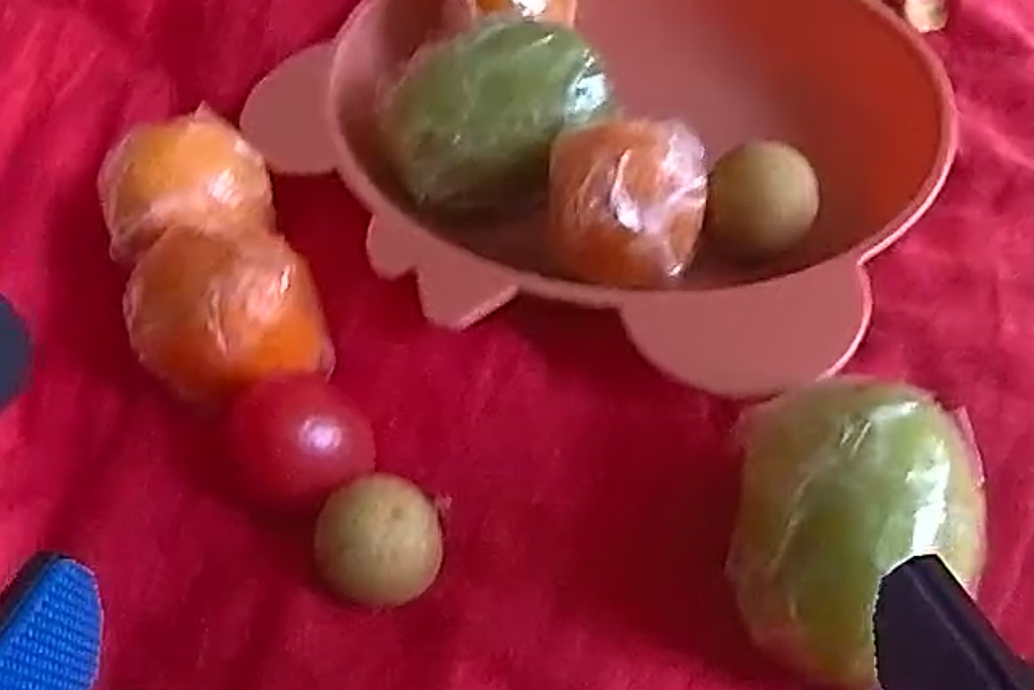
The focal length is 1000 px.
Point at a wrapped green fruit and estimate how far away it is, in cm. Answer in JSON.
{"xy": [849, 525], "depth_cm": 13.4}
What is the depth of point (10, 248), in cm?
22.0
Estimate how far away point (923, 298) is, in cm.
19.1
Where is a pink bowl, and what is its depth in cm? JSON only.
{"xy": [905, 73], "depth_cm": 22.2}
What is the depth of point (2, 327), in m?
0.128
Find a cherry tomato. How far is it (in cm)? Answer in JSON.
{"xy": [299, 440], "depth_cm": 17.0}
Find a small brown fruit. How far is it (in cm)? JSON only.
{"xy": [380, 542], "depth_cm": 15.8}
